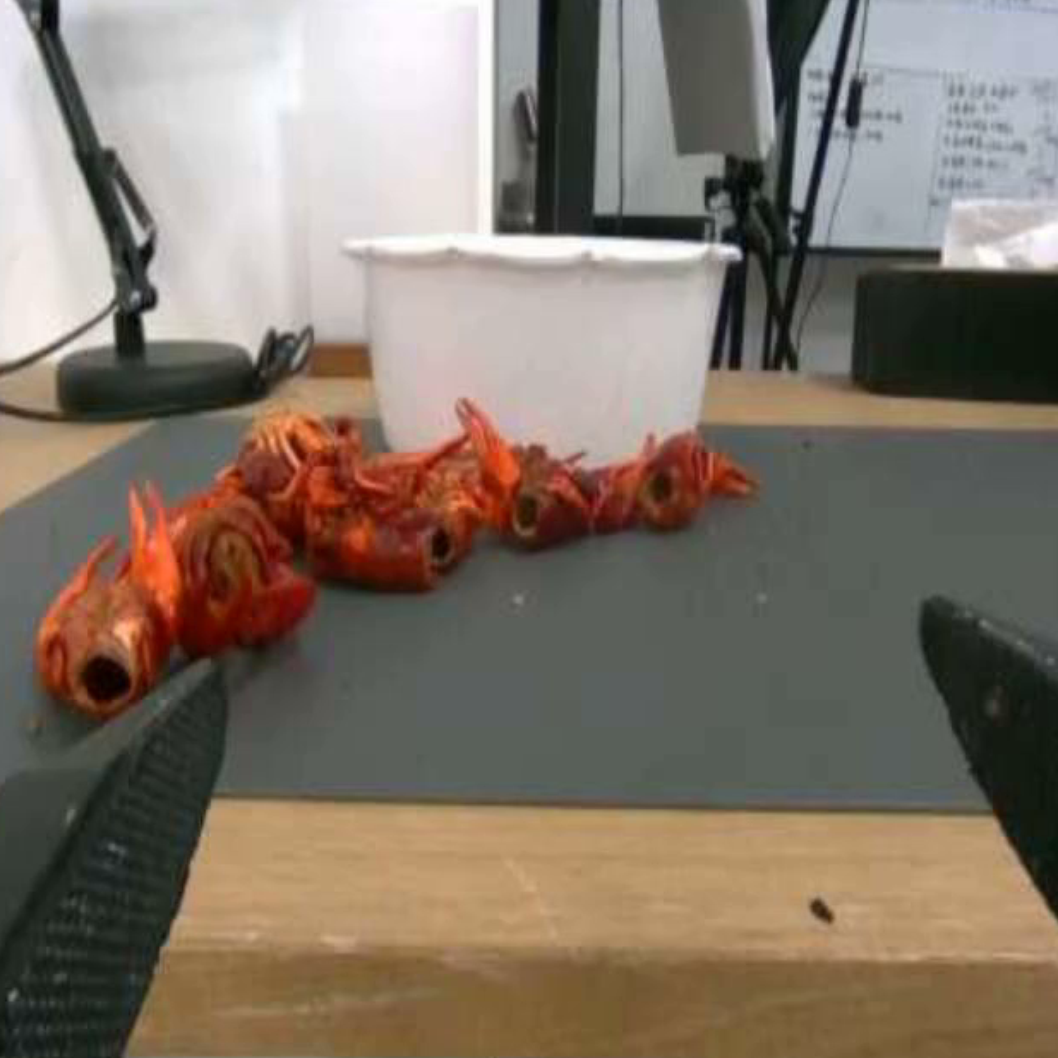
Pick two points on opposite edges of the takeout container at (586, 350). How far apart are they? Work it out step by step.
Real size ≈ 17.9 cm
Edges: (370, 340), (707, 356)
Apparent size = sqrt((707 - 370)^2 + (356 - 340)^2) = 337 px
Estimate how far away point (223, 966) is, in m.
0.169
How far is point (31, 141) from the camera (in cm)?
74.2
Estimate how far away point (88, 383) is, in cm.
57.9
